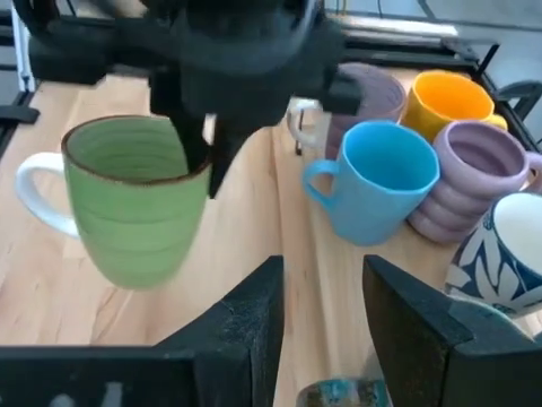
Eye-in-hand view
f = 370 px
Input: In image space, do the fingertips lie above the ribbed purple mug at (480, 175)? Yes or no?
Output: no
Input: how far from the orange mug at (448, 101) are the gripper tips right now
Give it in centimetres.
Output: ~37.3 centimetres
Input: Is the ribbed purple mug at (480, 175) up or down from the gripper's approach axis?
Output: down
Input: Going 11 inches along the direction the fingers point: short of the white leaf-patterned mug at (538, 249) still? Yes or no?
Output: no
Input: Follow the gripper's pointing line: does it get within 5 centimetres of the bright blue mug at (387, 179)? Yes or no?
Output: no
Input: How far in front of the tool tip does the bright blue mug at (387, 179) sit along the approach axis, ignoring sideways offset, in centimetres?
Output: ~25.5 centimetres
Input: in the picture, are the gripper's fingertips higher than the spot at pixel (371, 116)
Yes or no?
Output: no
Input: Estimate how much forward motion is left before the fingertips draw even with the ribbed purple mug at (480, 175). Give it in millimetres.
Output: ~202 millimetres
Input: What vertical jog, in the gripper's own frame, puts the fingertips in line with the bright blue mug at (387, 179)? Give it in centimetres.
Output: 4.8 centimetres down
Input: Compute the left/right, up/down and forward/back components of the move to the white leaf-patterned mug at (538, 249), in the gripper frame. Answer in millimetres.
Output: 171 millimetres right; 69 millimetres down; 145 millimetres forward
